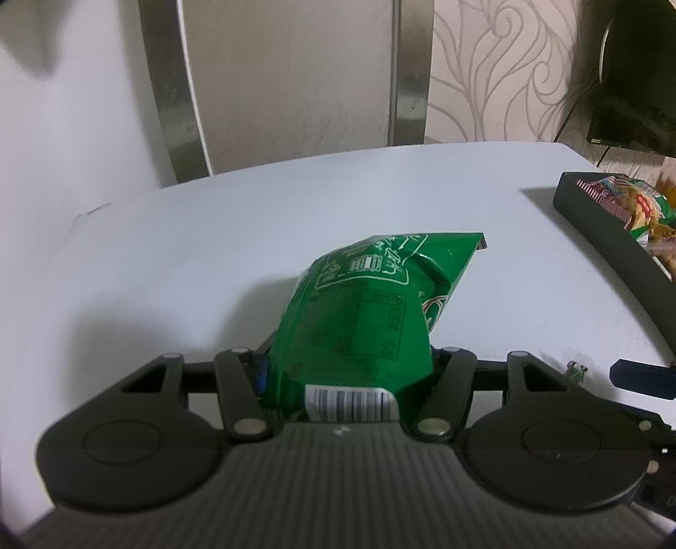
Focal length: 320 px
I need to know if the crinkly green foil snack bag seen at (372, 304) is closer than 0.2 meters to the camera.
Yes.
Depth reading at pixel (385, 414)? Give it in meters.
0.077 meters.
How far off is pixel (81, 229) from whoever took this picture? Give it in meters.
0.275 meters.
